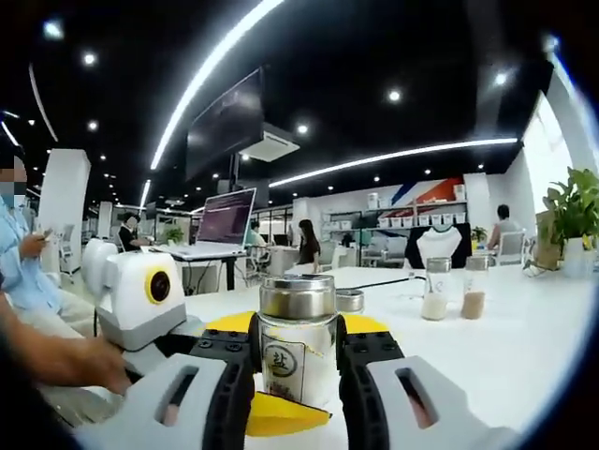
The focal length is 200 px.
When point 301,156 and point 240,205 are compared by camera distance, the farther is point 301,156.
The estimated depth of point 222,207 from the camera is 0.8 meters.
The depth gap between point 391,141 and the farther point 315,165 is 1.3 meters.
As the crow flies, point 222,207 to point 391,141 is 3.8 meters.
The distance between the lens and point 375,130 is 3.2 meters.
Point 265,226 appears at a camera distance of 6.1 meters.
